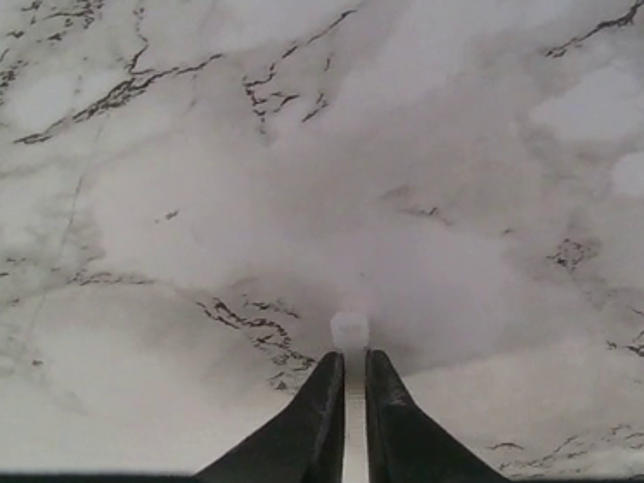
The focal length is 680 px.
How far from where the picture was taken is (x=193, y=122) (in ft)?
0.481

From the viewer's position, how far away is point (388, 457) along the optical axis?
0.087 m

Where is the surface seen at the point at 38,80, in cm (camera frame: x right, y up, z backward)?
(-5.9, 3.3, -14.8)

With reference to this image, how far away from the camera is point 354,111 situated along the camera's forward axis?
0.470 ft

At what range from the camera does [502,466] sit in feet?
0.502

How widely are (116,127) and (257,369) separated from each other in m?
0.060

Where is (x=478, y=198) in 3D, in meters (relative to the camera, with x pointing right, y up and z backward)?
(0.033, 0.009, -0.144)

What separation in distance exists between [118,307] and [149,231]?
1.9 cm

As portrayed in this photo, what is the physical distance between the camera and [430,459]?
0.280ft

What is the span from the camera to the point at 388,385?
12.1cm

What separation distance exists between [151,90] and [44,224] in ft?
0.125

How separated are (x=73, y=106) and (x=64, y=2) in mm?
21

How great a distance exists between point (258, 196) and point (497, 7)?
0.205 ft

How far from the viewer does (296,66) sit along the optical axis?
143mm

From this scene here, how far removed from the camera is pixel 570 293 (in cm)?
14.5

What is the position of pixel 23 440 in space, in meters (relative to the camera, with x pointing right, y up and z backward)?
(-0.070, -0.047, -0.162)

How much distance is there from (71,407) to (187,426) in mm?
27

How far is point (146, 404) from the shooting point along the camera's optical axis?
158 millimetres
